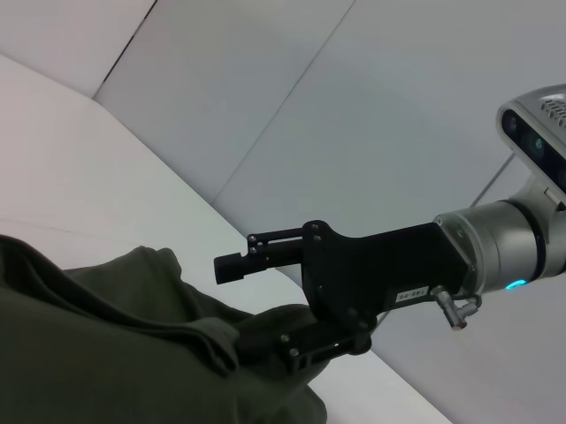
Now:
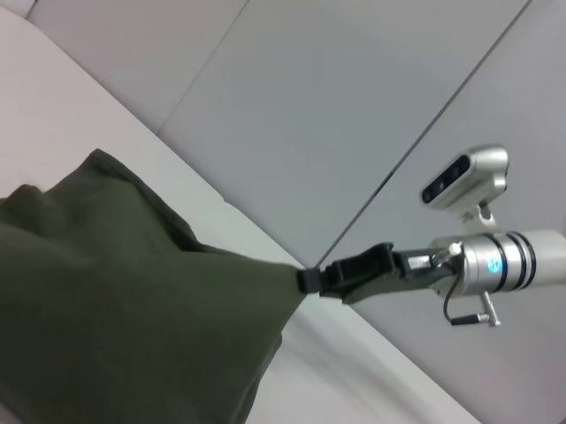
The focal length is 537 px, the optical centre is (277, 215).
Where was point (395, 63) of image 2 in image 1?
[443, 135]
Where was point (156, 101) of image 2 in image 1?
[211, 172]
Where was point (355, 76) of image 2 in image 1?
[403, 147]
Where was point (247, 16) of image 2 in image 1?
[297, 93]
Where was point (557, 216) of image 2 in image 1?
out of view
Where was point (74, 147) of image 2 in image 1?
[140, 221]
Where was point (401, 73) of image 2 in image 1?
[449, 145]
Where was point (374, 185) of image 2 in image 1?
hidden
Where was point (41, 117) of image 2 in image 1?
[110, 194]
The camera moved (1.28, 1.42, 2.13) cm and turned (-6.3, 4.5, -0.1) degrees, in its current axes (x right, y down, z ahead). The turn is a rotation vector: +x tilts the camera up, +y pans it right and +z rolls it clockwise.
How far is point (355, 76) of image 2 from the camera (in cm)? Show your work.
Same point in image 1: (403, 147)
Lens distortion: small
With the camera's turn undone = (403, 147) rotated by (6.3, -4.5, 0.1) degrees = (361, 88)
Shift in y = 88 - 76 = 12 px
Pixels from centre = 88 - 215 = -127 px
Depth = (focal length · move down - pixels from centre · move ahead) / shift = (537 · 1.42 - (-127) · 2.13) / 12 = (762.54 - (-270.51)) / 12 = 1033.05 / 12 = 86.1 cm
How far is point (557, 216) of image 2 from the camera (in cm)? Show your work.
Same point in image 1: out of view, so can't triangulate
Depth ≈ 76.0 cm
